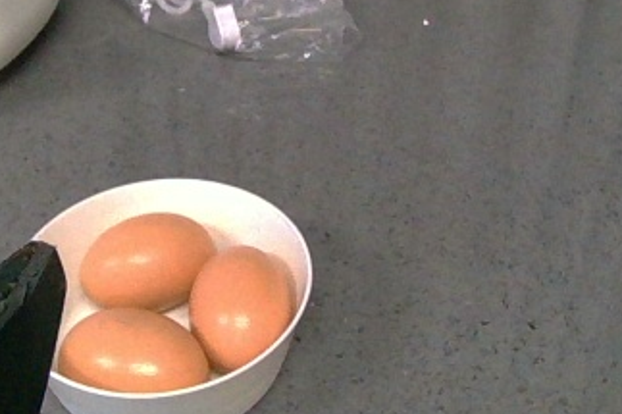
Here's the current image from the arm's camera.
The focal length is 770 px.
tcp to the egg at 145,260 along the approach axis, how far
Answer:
168 mm.
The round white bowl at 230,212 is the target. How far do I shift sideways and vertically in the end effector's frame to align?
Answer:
Left 40 mm / down 154 mm.
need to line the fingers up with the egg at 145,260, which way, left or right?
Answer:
Left.
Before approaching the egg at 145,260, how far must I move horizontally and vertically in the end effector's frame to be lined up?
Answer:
Left 72 mm / down 152 mm.
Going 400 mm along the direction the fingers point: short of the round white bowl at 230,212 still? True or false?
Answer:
False.
